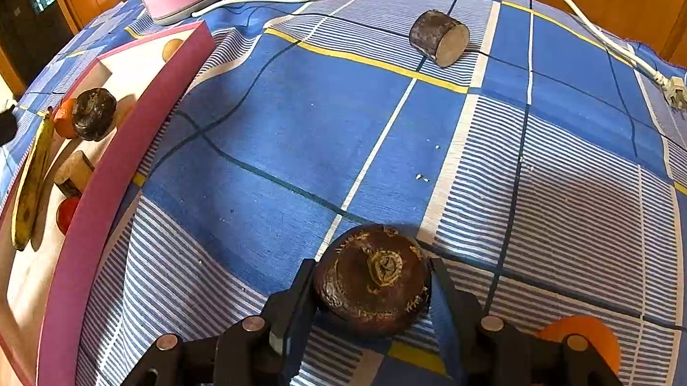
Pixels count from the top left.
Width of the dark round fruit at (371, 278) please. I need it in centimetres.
4.1 cm.

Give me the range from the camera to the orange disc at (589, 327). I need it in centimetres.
7.8 cm.

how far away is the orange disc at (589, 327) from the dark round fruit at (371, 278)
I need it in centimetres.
8.5 cm.

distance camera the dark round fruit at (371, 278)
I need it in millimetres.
102 mm.

